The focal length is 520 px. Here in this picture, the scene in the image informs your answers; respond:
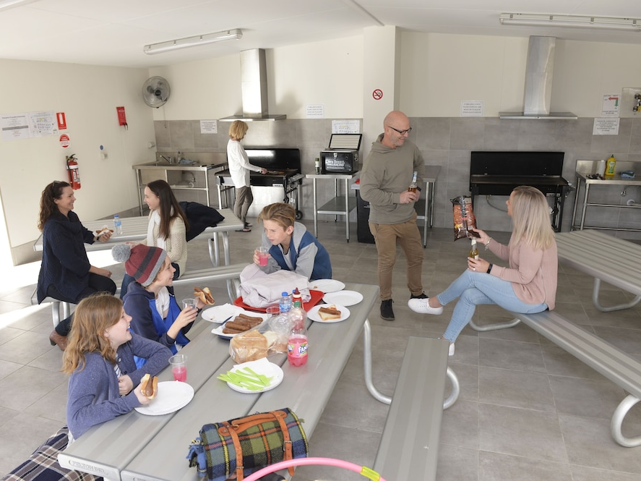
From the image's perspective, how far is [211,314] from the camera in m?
2.71

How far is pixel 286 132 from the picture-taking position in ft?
25.6

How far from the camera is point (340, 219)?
26.1 feet

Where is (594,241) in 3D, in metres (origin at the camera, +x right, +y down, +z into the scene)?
(2.27, 0.01, 4.40)

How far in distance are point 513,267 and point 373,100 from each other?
12.5 ft

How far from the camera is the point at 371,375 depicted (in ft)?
10.9

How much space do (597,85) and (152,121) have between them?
21.2 feet

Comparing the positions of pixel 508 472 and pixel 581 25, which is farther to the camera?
pixel 581 25

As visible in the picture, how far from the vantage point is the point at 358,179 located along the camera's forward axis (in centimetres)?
678

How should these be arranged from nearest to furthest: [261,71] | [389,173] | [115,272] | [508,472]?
[508,472] → [389,173] → [115,272] → [261,71]

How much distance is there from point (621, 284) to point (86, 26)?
480 cm

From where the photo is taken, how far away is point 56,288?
3840mm

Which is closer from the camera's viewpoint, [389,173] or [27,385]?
[27,385]

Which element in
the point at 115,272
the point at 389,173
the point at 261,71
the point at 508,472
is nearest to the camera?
the point at 508,472

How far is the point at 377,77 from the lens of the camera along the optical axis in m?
6.67

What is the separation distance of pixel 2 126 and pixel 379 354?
197 inches

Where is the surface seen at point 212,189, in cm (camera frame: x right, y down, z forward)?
(-174, -83, 847)

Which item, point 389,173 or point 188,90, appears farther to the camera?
point 188,90

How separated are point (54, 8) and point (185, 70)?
14.5ft

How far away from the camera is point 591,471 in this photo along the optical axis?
2.64 metres

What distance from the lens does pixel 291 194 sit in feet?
26.1

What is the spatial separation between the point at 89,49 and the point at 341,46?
10.5ft

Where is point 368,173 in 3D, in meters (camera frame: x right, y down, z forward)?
(0.39, -0.54, 4.20)
